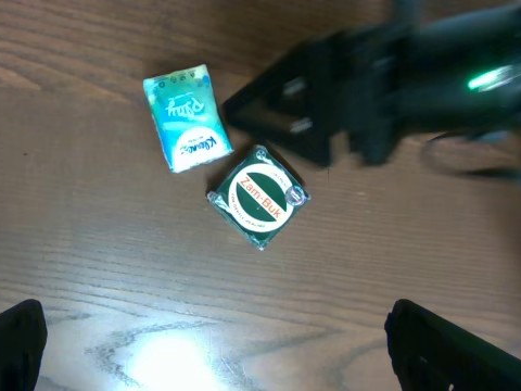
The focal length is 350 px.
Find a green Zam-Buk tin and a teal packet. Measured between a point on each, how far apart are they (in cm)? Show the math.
Green Zam-Buk tin: at (261, 196), depth ≈ 29.1 cm
Teal packet: at (179, 91), depth ≈ 27.4 cm
Difference in the image plane ≈ 10.4 cm
Depth difference = 29.1 − 27.4 = 1.7 cm
Distance = √(difference in the image plane² + depth difference²) = √(10.4² + 1.7²) = 10.5 cm
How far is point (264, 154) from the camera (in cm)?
29.0
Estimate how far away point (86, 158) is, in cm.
29.7
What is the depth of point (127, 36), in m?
0.300
